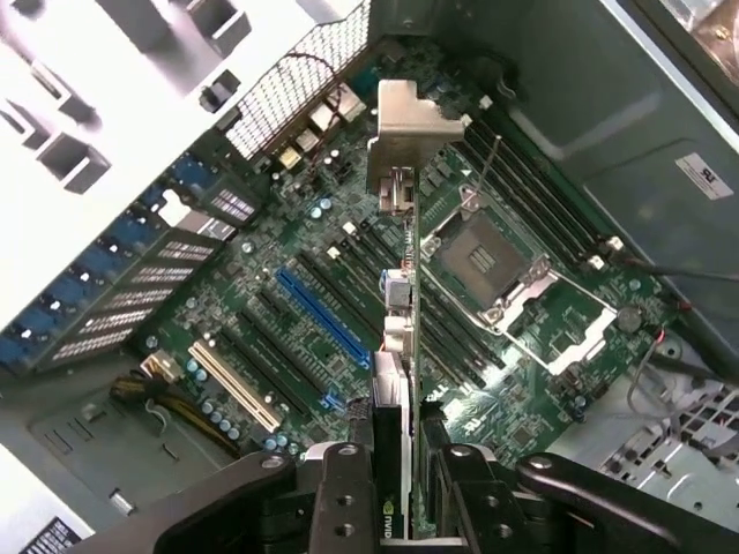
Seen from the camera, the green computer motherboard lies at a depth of 340 millimeters.
